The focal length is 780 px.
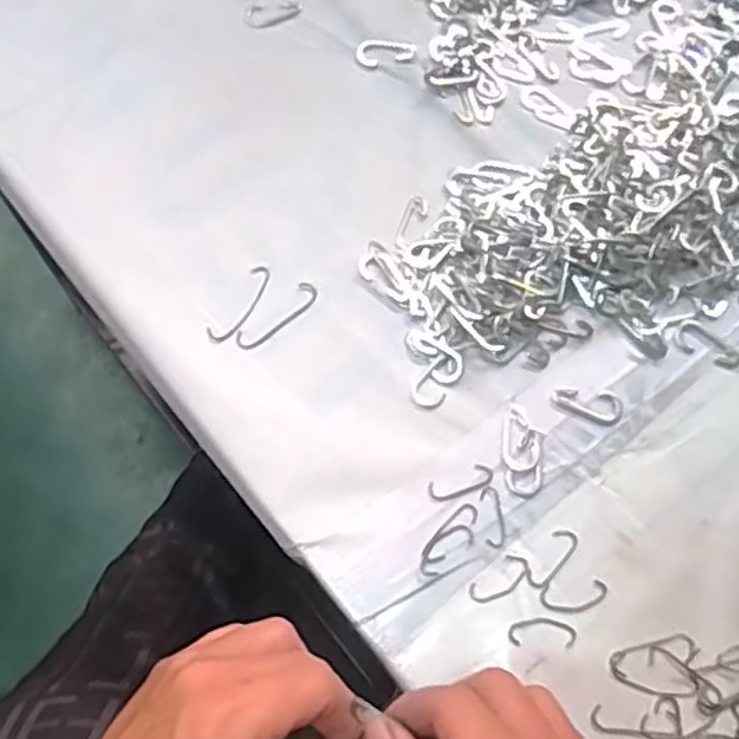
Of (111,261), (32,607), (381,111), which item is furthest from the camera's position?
(32,607)

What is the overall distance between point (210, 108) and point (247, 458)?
0.227 metres

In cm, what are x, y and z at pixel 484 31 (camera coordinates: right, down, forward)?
(7.4, -21.8, 51.8)

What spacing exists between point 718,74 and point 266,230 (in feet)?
0.995

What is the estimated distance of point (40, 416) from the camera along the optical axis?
1.227m

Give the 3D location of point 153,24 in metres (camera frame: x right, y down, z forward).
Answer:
(-0.143, -0.227, 0.519)

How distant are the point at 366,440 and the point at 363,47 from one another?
0.849 feet

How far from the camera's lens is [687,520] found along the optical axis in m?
0.403

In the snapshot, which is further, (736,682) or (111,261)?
(111,261)

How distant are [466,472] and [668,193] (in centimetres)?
19.9

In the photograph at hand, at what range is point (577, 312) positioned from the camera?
0.438 metres

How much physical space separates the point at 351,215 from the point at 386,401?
0.117 meters

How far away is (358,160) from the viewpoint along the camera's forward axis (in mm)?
477

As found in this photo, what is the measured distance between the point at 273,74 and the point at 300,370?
0.661 ft

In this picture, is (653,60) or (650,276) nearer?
(650,276)

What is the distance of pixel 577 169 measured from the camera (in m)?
0.469

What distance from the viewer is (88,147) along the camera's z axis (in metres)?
0.471

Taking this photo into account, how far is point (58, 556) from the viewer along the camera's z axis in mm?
1149

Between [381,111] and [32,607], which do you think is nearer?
[381,111]

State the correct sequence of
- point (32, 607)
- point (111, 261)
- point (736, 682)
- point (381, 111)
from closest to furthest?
point (736, 682), point (111, 261), point (381, 111), point (32, 607)

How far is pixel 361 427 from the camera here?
0.415 m

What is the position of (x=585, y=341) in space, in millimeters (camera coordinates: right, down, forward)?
(118, -15, 436)

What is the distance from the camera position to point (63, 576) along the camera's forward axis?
114.0 centimetres
